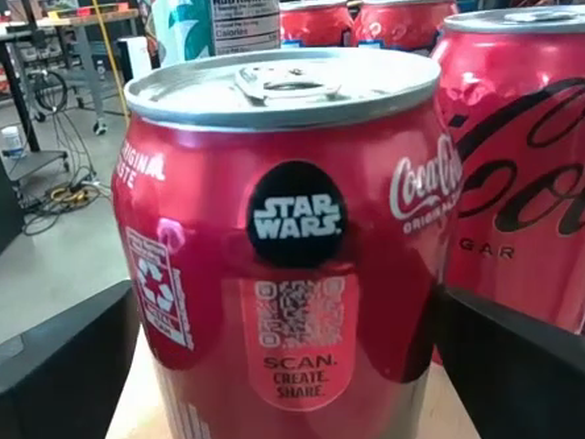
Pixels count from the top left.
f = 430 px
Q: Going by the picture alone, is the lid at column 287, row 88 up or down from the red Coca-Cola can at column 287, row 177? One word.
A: Up.
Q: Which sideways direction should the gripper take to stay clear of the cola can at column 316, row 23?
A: Left.
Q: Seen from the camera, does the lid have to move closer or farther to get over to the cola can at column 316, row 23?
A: Farther.
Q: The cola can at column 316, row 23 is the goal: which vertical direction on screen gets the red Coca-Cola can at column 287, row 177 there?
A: Up.
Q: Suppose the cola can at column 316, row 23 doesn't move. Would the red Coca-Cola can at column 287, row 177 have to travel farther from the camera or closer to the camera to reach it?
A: Farther.
